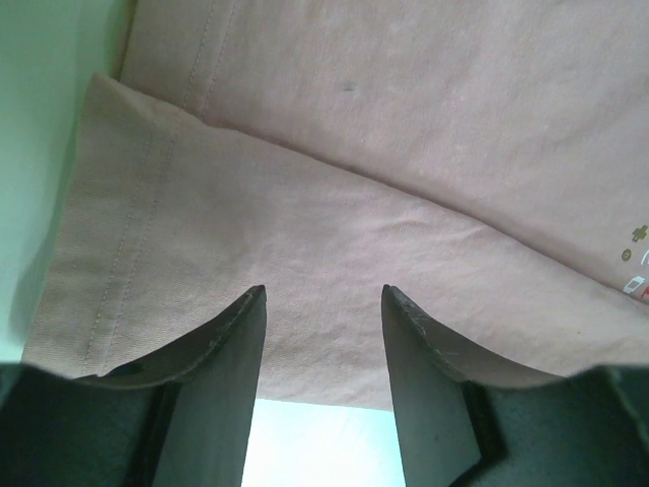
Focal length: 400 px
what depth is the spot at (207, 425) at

About 75 mm from the camera.

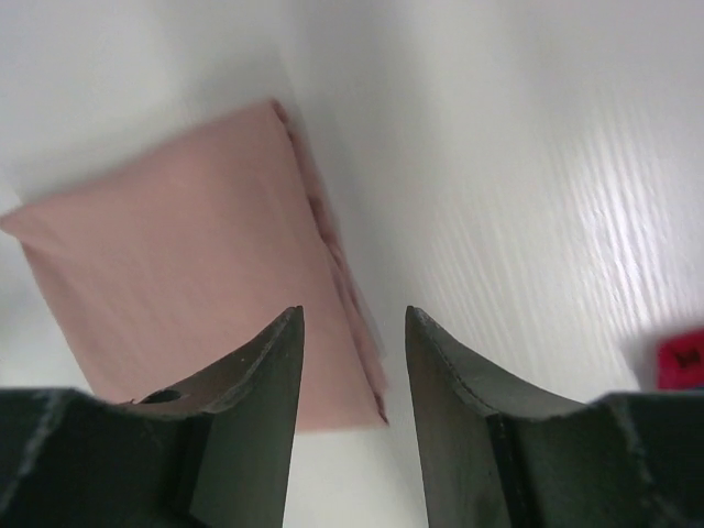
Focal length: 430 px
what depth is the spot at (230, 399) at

About 72 mm from the camera.

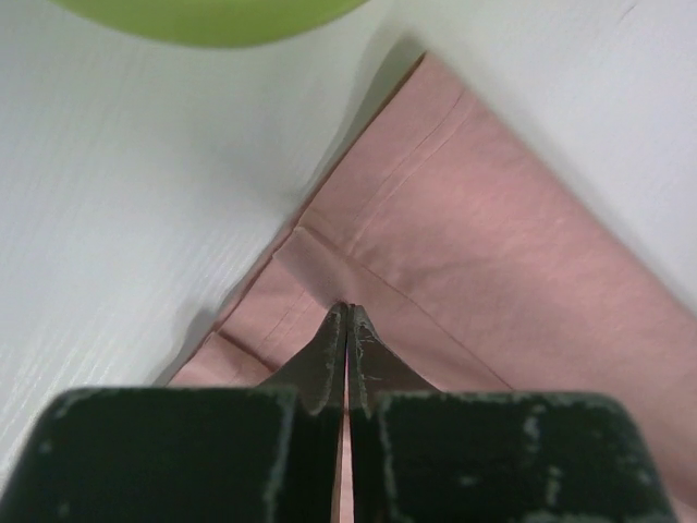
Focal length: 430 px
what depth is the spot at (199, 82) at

About 155 mm from the camera.

